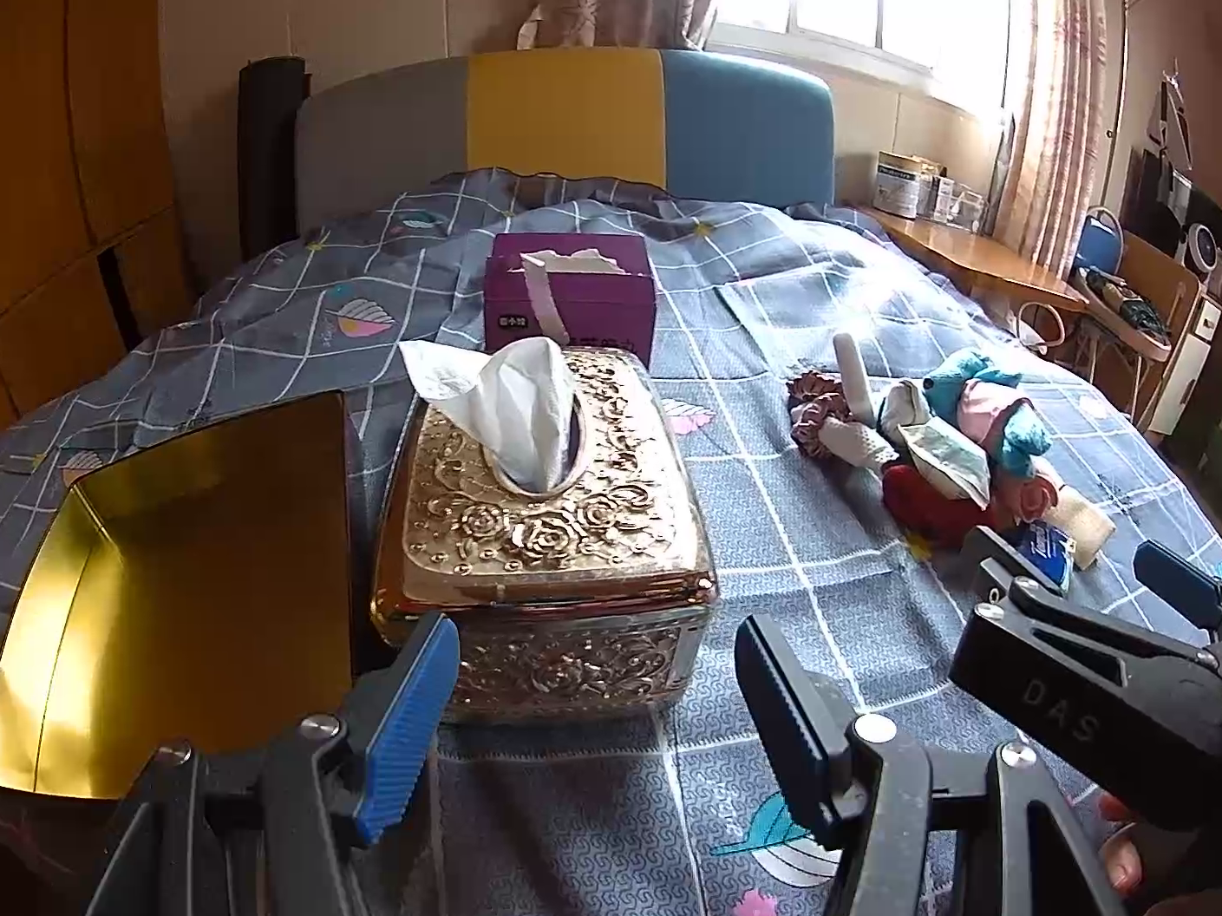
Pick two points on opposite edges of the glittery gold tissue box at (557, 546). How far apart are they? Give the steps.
Real span ≈ 12.1 cm
Edges: (372, 614), (695, 497)
Apparent span = sqrt((695 - 372)^2 + (614 - 497)^2) = 344 px
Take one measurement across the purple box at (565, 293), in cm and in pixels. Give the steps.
Real span ≈ 10.1 cm
Edges: (484, 287), (655, 301)
Apparent span = sqrt((655 - 484)^2 + (301 - 287)^2) = 172 px
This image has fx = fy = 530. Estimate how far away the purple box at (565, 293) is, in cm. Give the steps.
Depth = focal length * real span / apparent span = 530 * 10.1 / 172 = 31.1 cm
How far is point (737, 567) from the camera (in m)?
0.304
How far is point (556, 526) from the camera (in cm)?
17.8
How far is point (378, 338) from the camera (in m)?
0.522
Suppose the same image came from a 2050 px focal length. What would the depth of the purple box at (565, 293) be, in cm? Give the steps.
Depth = focal length * real span / apparent span = 2050 * 10.1 / 172 = 120.4 cm
